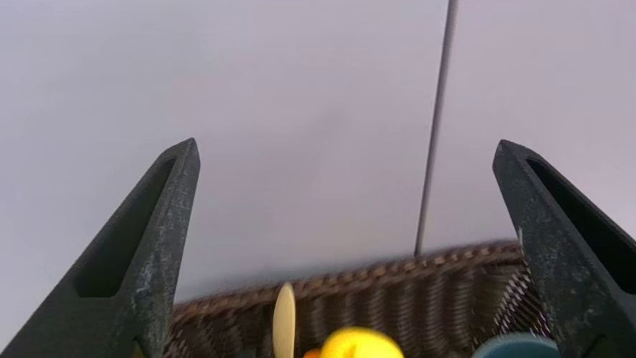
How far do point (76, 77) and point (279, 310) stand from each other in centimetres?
18.1

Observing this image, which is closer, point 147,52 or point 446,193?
point 147,52

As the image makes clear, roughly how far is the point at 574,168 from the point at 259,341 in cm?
23.7

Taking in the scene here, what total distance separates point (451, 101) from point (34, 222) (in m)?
0.238

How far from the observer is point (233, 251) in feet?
0.967

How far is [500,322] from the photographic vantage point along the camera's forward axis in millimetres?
352

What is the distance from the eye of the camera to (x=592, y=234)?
9.0 cm

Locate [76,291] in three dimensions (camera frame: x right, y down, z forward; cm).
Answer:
(-3.9, 1.8, 7.4)

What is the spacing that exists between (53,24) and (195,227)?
0.135 metres

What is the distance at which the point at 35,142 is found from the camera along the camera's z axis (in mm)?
219

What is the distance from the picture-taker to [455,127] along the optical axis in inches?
9.67

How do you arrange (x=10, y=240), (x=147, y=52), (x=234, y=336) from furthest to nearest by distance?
(x=234, y=336), (x=10, y=240), (x=147, y=52)

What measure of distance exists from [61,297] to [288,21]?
0.152 metres

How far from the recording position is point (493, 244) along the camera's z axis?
0.317m

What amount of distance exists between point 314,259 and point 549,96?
0.563 ft

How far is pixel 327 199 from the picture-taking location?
0.893 ft

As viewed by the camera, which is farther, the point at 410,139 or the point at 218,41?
the point at 410,139

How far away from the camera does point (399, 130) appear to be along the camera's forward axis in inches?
9.54

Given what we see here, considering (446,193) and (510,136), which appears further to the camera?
(446,193)

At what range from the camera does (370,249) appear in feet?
1.014

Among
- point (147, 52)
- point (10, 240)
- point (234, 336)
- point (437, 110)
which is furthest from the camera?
point (234, 336)

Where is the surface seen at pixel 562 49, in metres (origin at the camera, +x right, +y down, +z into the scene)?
(0.117, -0.062, 0.221)

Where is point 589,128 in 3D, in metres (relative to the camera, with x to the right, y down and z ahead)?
(0.151, -0.028, 0.259)
